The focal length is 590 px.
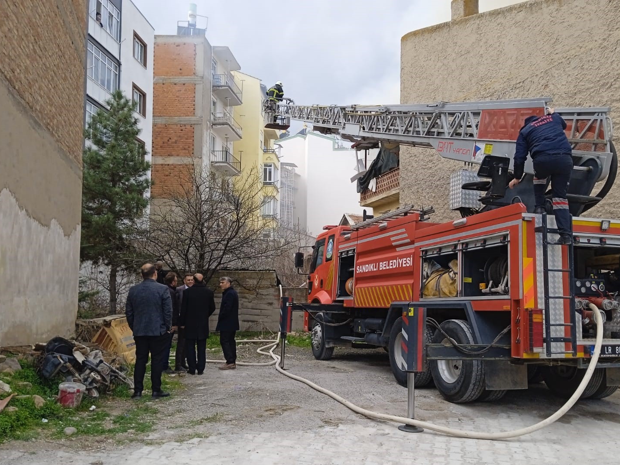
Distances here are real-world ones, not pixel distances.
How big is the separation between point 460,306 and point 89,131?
1364 centimetres

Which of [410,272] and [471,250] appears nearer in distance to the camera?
[471,250]

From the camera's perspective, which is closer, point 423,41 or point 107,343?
point 107,343

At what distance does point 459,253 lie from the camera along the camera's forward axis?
8.05m

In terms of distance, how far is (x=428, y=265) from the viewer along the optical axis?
29.5 feet

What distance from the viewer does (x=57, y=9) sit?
415 inches

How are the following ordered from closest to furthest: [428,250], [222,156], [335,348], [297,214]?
[428,250]
[335,348]
[222,156]
[297,214]

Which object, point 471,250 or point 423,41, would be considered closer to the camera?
point 471,250

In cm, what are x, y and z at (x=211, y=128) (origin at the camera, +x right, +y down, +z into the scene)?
(-569, -602, 3413)

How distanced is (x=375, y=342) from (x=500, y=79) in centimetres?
768

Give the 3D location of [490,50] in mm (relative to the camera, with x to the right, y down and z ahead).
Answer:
(4535, -4556, 14781)

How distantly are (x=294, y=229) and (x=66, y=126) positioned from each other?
27.8m

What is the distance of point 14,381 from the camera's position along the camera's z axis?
6.78m

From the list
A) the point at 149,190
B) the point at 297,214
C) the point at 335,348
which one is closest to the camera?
the point at 335,348

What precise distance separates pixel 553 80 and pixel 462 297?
7182 millimetres

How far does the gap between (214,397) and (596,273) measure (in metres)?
5.29

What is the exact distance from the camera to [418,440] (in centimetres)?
583

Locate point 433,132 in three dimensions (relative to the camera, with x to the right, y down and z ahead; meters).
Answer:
(2.28, -1.85, 10.92)

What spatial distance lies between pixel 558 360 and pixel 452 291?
5.94ft

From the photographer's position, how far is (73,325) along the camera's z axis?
38.1ft

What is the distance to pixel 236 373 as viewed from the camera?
34.1 ft

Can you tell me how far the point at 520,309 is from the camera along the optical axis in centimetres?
679

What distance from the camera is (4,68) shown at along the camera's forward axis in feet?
25.7
